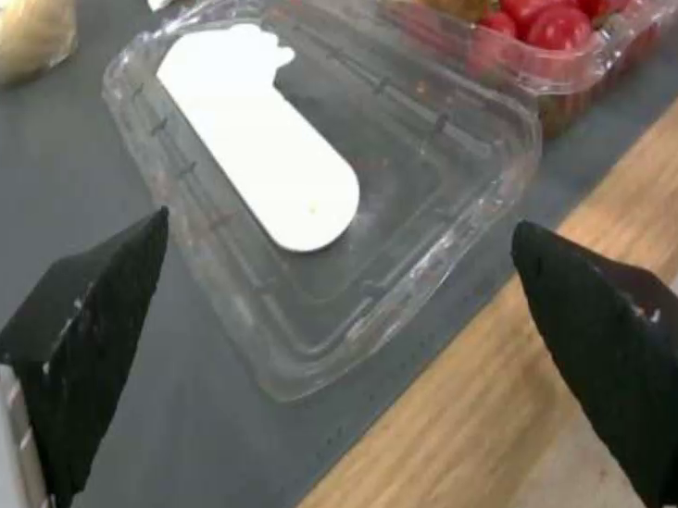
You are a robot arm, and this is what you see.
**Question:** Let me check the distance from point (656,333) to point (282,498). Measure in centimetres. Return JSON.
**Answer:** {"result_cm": 8.3}

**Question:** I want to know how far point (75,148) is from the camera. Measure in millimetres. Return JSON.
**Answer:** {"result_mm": 218}

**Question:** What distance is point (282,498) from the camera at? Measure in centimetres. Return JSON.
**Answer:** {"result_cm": 11.2}

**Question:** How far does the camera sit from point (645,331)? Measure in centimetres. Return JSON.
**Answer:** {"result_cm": 8.4}

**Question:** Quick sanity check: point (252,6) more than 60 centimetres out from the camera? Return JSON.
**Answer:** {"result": false}

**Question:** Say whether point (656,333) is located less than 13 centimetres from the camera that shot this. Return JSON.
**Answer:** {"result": true}

